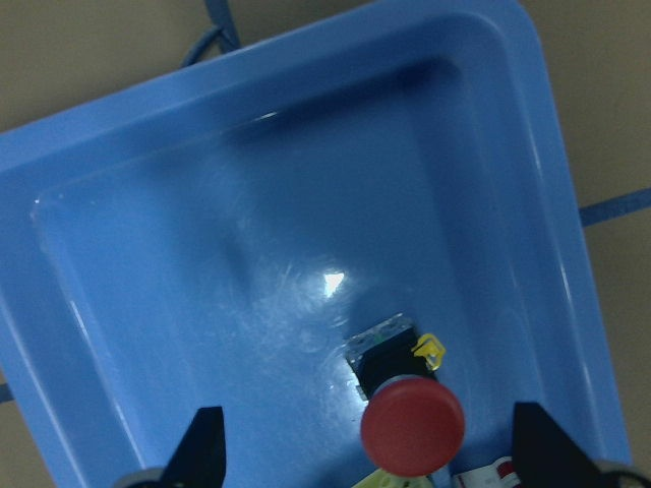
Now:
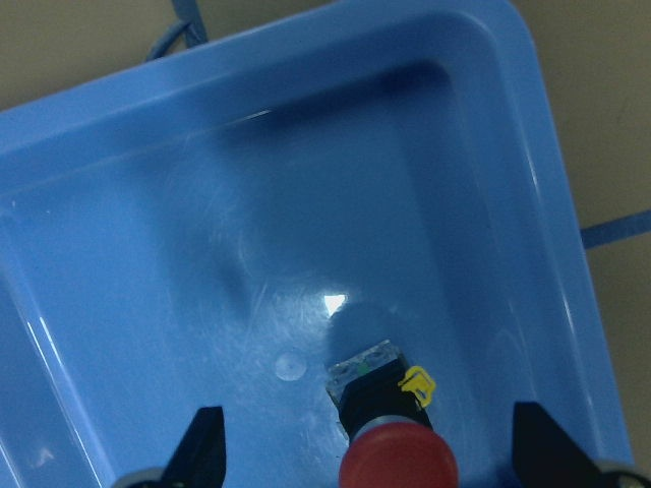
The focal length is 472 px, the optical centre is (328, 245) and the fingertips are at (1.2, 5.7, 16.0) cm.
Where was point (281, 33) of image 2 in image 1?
[298, 40]
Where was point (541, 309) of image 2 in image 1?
[543, 285]
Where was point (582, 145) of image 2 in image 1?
[582, 131]
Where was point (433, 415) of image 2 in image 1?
[442, 377]
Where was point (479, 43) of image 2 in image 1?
[488, 39]
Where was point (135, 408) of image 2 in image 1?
[169, 379]
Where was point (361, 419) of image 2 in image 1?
[378, 379]
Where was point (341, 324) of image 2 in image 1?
[357, 300]
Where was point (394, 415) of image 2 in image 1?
[407, 374]
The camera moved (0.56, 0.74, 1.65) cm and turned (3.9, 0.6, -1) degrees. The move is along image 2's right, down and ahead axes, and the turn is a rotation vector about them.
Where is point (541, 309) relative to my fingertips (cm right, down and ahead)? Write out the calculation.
Match in image 1: (543, 285)
Lens distortion: small, but there's too little parallax to triangulate reliably
Estimated depth: about 20.4 cm
Right of the camera = (x - centre x) * depth / focal length = (541 - 328) * 20.4 / 472 = 9.2 cm
Down from the camera = (y - centre y) * depth / focal length = (309 - 245) * 20.4 / 472 = 2.8 cm
From the fingertips = (right, down, depth) - fingertips = (9.2, 2.8, 20.4) - (1.2, 5.7, 16.0) = (8.0, -2.9, 4.4) cm
Between the fingers? no
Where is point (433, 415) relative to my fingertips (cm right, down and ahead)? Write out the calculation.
Match in image 1: (442, 377)
Lens distortion: small
Without the rotation = (442, 377) rotated by (-3.9, -0.6, 1) degrees = (437, 414)
Shift in x = 437 - 433 = 4 px, too small to triangulate
Estimated depth: about 22.2 cm
Right of the camera = (x - centre x) * depth / focal length = (433 - 328) * 22.2 / 472 = 4.9 cm
Down from the camera = (y - centre y) * depth / focal length = (415 - 245) * 22.2 / 472 = 8.0 cm
From the fingertips = (right, down, depth) - fingertips = (4.9, 8.0, 22.2) - (1.2, 5.7, 16.0) = (3.7, 2.3, 6.2) cm
Between the fingers? no
